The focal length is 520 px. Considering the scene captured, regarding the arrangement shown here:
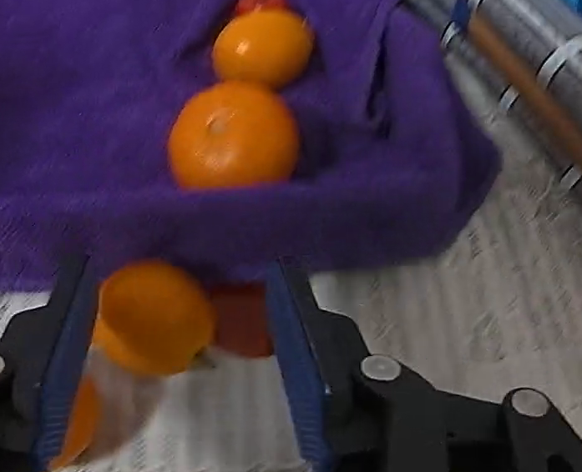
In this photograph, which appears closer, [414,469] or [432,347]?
[414,469]

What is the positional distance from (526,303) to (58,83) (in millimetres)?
201

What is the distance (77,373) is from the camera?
0.09m

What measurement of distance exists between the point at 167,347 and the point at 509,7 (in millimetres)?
170

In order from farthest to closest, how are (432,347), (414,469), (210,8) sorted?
(210,8), (432,347), (414,469)

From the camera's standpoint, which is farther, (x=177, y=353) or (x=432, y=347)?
(x=432, y=347)

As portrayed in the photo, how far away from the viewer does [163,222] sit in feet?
0.44

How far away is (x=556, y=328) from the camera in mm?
159

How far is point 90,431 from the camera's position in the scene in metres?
0.12

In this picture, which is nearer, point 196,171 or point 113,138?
point 196,171

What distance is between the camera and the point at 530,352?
6.09 inches

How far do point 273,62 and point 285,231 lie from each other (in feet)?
0.23

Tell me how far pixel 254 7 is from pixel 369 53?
0.06 meters

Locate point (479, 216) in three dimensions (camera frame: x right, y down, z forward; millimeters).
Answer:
(69, -5, 179)

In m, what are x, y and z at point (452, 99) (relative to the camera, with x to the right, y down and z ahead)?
(0.055, -0.042, 0.161)

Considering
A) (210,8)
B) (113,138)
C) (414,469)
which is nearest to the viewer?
(414,469)

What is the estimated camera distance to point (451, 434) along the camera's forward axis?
0.258 ft

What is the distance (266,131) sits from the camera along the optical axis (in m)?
0.15

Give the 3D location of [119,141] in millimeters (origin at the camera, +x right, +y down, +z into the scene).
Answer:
(-63, -35, 180)

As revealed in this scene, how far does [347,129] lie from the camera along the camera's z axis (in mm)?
181

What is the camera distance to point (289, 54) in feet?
0.59

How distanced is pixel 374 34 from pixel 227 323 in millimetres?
113
